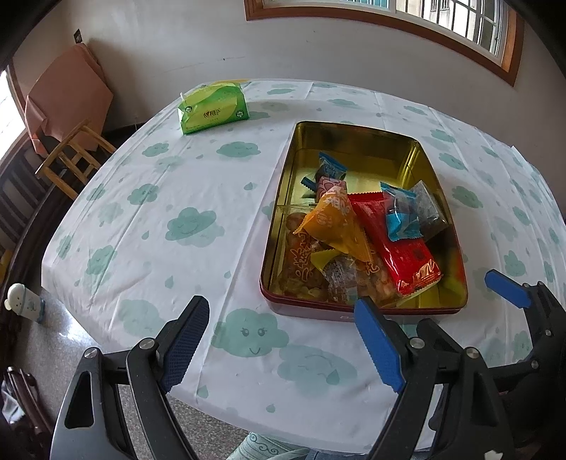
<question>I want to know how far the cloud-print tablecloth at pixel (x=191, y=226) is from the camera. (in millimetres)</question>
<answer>Maybe 244 millimetres.</answer>
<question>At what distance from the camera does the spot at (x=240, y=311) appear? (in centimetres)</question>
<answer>Somewhere near 19.0 centimetres.</answer>
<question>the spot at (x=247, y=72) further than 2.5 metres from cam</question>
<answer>No.</answer>
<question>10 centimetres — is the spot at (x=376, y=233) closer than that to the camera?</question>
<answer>No.</answer>
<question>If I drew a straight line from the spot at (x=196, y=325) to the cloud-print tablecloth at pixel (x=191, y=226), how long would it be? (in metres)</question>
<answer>About 0.173 metres, straight-line.</answer>
